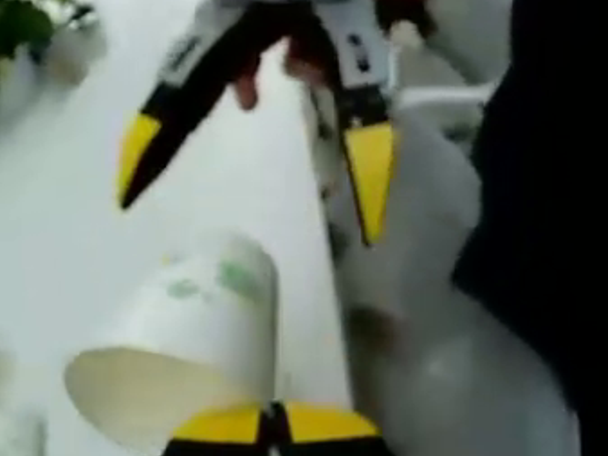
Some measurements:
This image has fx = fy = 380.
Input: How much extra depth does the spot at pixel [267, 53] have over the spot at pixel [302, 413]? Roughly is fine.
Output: 54 cm
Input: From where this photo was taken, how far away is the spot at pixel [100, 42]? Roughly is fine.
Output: 66 cm
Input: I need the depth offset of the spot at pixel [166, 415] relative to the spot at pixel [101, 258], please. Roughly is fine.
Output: -32 cm
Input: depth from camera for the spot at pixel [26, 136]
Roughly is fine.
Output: 55 cm
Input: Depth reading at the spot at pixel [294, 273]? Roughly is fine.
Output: 40 cm
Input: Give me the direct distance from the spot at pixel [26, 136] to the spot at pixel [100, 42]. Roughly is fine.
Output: 27 cm
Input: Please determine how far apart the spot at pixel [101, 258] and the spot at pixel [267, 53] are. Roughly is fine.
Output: 45 cm
